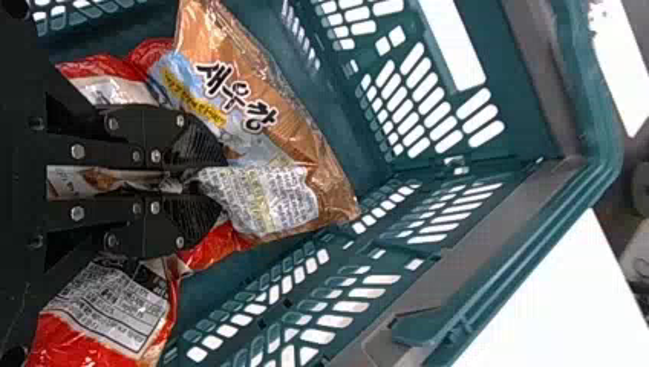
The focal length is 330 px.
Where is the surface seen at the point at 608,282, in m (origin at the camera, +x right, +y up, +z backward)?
(0.365, -0.129, -0.423)

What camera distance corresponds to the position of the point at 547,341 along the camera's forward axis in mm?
373

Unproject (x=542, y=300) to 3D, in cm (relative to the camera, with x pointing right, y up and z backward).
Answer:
(24.5, -13.4, -37.0)

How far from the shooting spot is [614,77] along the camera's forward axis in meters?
1.828

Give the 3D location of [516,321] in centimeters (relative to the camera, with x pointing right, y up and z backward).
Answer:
(20.6, -15.0, -35.3)

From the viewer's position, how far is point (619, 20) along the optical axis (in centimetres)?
185.5

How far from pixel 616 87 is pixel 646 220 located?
31.74 inches

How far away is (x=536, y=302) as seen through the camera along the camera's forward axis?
1.201 feet

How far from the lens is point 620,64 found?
6.084ft

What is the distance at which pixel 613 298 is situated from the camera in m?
0.427

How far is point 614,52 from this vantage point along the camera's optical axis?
1.831 metres

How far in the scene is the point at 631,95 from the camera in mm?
1902

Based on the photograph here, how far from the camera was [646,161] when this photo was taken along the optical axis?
1959 millimetres
